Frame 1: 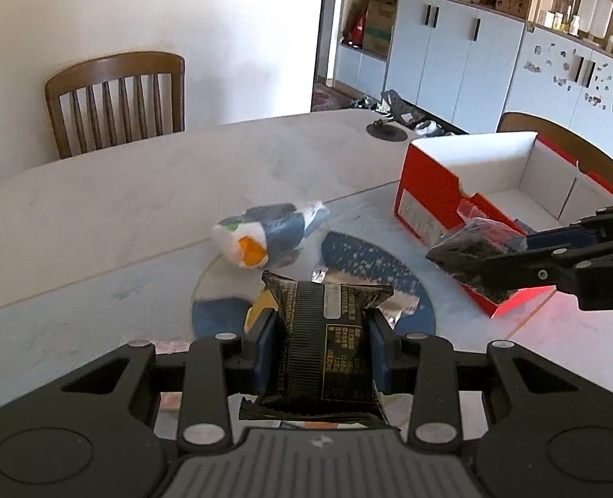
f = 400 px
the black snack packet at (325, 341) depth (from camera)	12.6 cm
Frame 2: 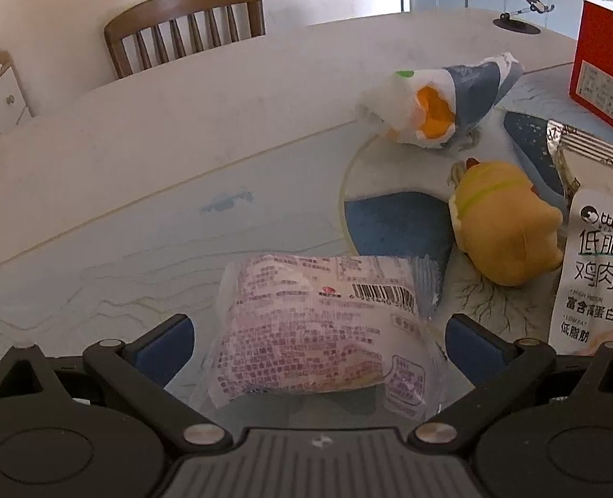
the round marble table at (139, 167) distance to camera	29.1 cm
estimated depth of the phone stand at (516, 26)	49.1 cm
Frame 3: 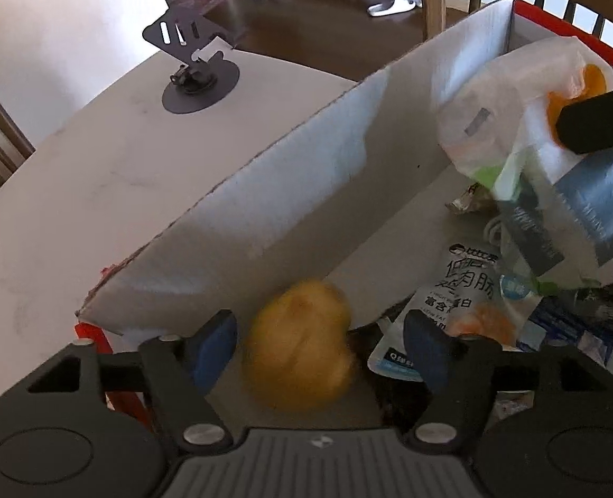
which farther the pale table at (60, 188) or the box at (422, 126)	the pale table
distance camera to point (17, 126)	74.8 cm
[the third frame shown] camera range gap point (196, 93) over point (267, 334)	16.6 cm
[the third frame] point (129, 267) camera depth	12.8 cm
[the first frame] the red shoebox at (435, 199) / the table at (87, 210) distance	43.8 cm
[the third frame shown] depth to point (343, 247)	22.1 cm
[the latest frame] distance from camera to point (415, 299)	19.1 cm
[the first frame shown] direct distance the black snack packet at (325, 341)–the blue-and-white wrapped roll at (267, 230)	25.0 cm
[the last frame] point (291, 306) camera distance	18.4 cm
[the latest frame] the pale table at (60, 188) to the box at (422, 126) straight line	32.4 cm
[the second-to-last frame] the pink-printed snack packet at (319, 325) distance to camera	12.7 cm
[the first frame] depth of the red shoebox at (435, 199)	43.0 cm
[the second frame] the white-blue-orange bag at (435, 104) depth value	21.2 cm
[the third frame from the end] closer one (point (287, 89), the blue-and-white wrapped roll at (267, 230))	the blue-and-white wrapped roll at (267, 230)
